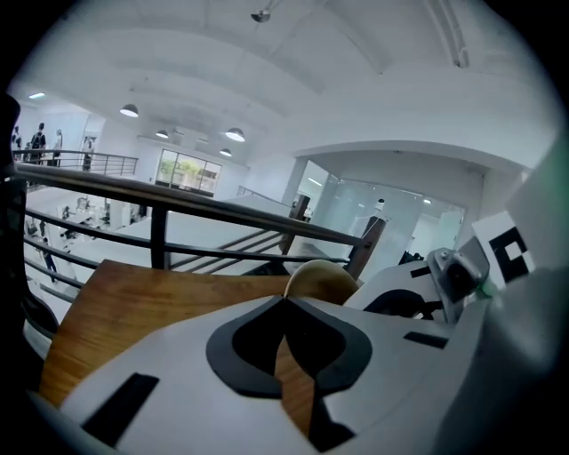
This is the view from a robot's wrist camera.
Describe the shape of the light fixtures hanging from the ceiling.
The hanging light fixtures are dome-shaped.
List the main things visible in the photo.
The photo shows a gripper with black fingertips, a wooden surface, a rounded tan object, a dark railing, ceiling lamps, a window, glass panels and a black-and-white square marker.
depth from camera for point x=255, y=139
roughly 16.1 ft
From where the camera stands, is point x=268, y=122 or point x=324, y=124 closer?
point x=324, y=124
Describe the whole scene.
A gripper with black fingertips is held over a brown wooden surface, with a rounded tan object just beyond the fingertips. Behind it, a dark railing overlooks a bright, white-walled interior with hanging lamps and a window in the distance. Glass panels stand on the right side of the background.
I need to know if the black railing at x=160, y=213 is closer than 1 ft to the camera. True or false?
false
